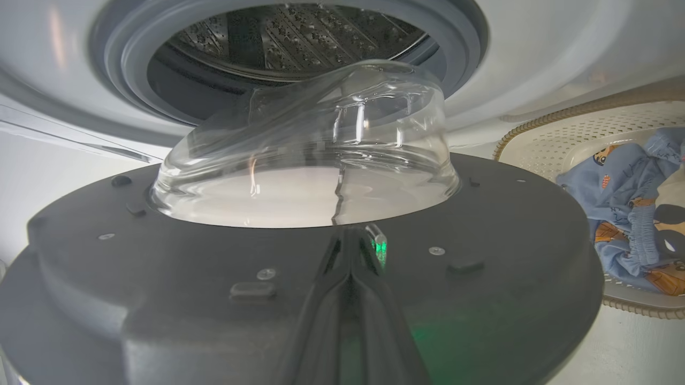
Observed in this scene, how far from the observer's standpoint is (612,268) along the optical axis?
0.293m

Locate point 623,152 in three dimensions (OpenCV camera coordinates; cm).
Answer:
(36.7, -5.0, 32.7)

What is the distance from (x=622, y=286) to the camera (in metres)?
0.294

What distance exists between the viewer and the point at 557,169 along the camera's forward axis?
1.386 ft

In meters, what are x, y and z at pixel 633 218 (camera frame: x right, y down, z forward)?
(0.320, 0.031, 0.275)

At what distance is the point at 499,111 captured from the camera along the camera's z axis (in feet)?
0.969

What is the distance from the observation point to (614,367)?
1.280ft

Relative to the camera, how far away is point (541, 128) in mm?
348

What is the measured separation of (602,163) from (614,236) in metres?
0.126

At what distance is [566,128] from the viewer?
1.093 ft

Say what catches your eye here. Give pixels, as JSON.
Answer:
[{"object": "glass bowl", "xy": [320, 149]}, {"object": "steel drum", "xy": [299, 37]}, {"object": "washing machine door", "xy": [481, 241]}]

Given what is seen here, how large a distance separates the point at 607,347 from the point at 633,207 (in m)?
0.277

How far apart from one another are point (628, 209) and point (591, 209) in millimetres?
90

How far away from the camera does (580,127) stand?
0.324m
